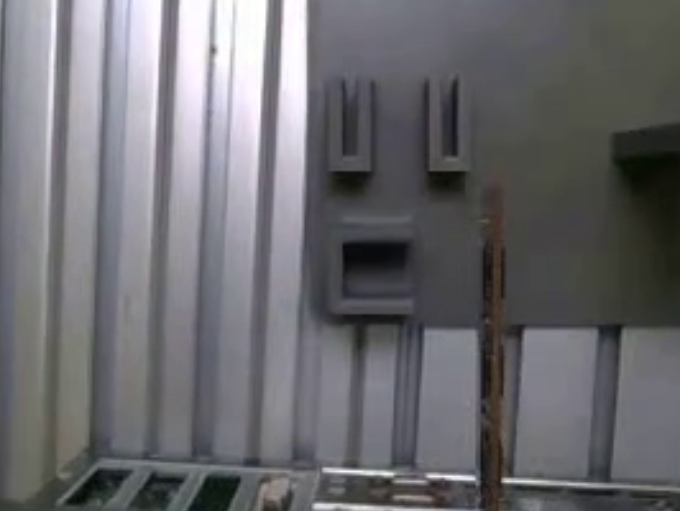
From the viewpoint of this photo, the holder plate near (584, 21) is 376mm away.
The estimated distance from point (116, 149) to the holder plate near (584, 21) is 184mm.
Between point (233, 353) and point (134, 491), the distance is 67mm.
Taking depth into account, point (602, 192) and point (548, 381) are 77mm apart.
distance from point (269, 129) to point (295, 387) is roughly 100mm
The z-distance from the camera to point (116, 149) is 392mm.
The range from the camera to point (602, 192) is 381mm.
